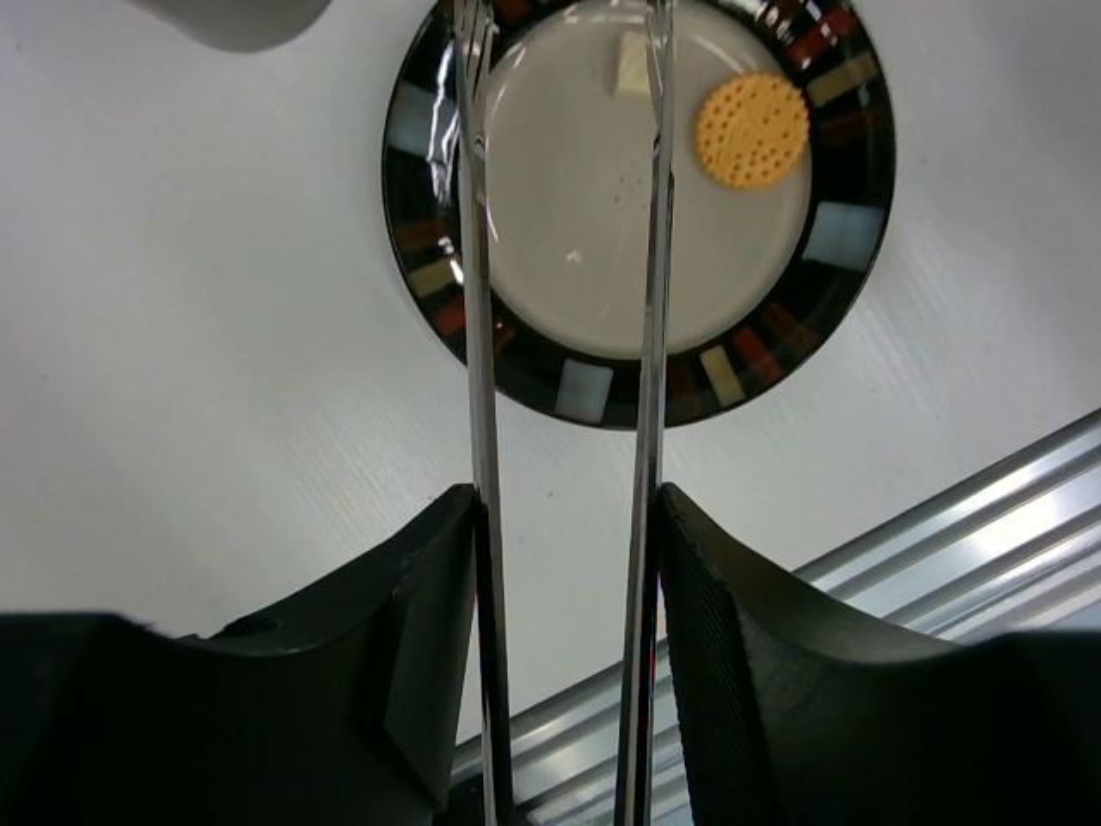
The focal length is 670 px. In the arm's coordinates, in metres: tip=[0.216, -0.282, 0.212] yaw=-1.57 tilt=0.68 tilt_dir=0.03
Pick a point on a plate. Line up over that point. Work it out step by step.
Plate: pixel (602, 393)
Going straight down, the gripper lands at: (577, 383)
Error right in the image ≈ 0.012 m
Error up in the image ≈ -0.005 m
Image right, in the arm's axes = (cos(yaw), sin(yaw)) = (cos(-1.57), sin(-1.57)) = (0.001, -1.000)
Image up, in the arm's axes = (-sin(yaw), cos(yaw)) = (1.000, 0.001)
Move = error right × image right + error up × image up = 0.012 × (0.001, -1.000) + (-0.005) × (1.000, 0.001) = (-0.005, -0.012) m
Target = tip + move = (0.216, -0.282) + (-0.005, -0.012) = (0.211, -0.294) m
Distance to move = √((-0.005)² + (-0.012)²) = 0.013 m
Lined up already (within 0.02 m)? 0.013 < 0.02, so yes
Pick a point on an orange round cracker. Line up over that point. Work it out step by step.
Orange round cracker: pixel (752, 129)
Going straight down, the gripper lands at: (577, 383)
Error right in the image ≈ 0.077 m
Error up in the image ≈ 0.112 m
Image right, in the arm's axes = (cos(yaw), sin(yaw)) = (cos(-1.57), sin(-1.57)) = (0.001, -1.000)
Image up, in the arm's axes = (-sin(yaw), cos(yaw)) = (1.000, 0.001)
Move = error right × image right + error up × image up = 0.077 × (0.001, -1.000) + 0.112 × (1.000, 0.001) = (0.112, -0.077) m
Target = tip + move = (0.216, -0.282) + (0.112, -0.077) = (0.328, -0.359) m
Distance to move = √(0.112² + (-0.077)²) = 0.136 m
Lined up already (within 0.02 m)? 0.136 ≥ 0.02, so no
